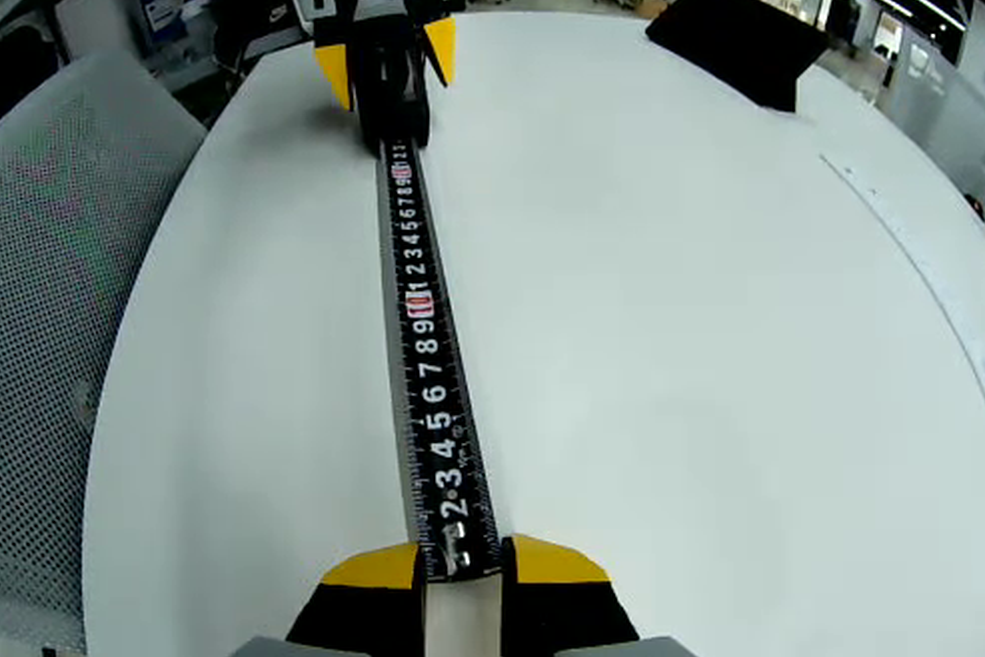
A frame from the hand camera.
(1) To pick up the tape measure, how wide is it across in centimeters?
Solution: 2.6 centimetres
